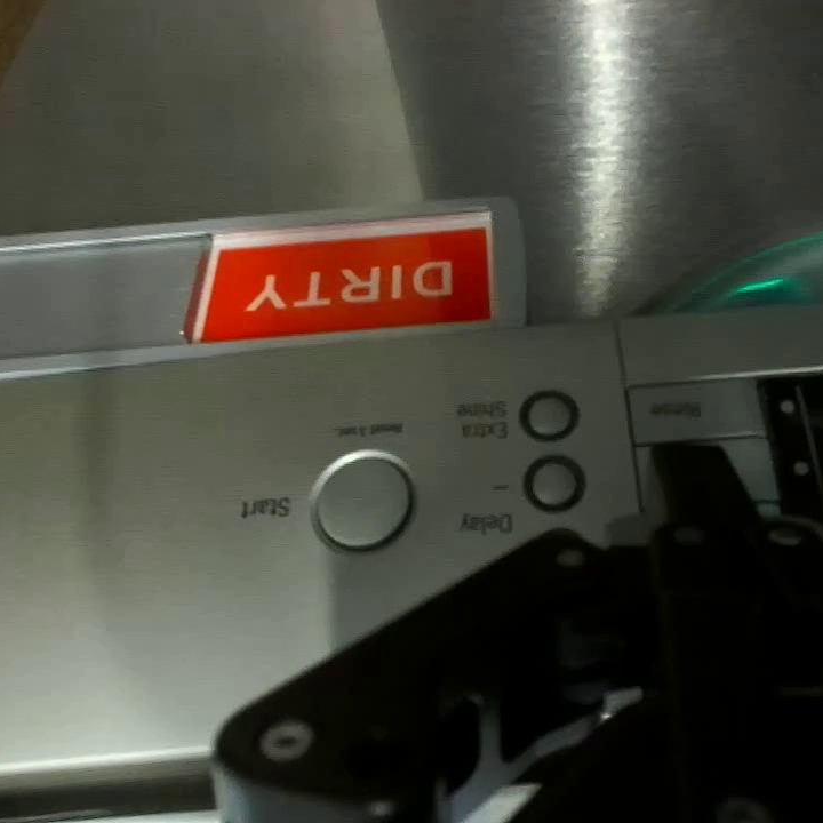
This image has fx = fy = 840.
Operator: Which horizontal direction does the Rinse label take toward the round silver Start button in this image, right or left?
A. left B. right
Robot: A.
Operator: Looking at this image, is the red sign placed to the right or the left of the Rinse label?
A. right B. left
Robot: B.
Operator: Assess: is the round silver Start button too wide for a finger spread of 1cm?
A. No B. Yes
Robot: B.
Operator: Toward the round silver Start button, does the red sign need to move up or down in the image?
A. up B. down
Robot: B.
Operator: On screen, is the Rinse label positioned down or up compared with the red sign?
A. down B. up
Robot: A.
